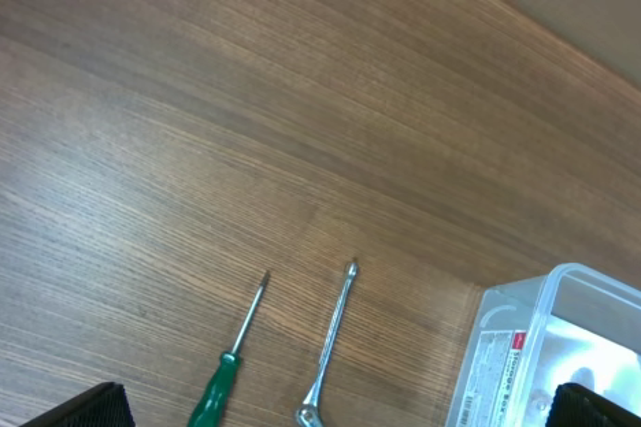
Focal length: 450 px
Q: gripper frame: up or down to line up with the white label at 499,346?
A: down
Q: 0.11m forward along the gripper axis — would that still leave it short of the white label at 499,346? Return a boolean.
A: true
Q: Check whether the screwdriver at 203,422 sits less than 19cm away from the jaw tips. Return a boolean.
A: false
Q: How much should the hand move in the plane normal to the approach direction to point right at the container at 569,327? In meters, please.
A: right: 0.206, down: 0.171
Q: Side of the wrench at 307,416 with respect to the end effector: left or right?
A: left
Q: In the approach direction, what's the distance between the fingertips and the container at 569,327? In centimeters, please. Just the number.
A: 26.0
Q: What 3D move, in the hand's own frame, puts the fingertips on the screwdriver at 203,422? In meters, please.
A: left: 0.096, down: 0.170, forward: 0.150
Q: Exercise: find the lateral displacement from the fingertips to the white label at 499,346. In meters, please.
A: right: 0.113
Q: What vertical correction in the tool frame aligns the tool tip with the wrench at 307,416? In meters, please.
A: down: 0.185
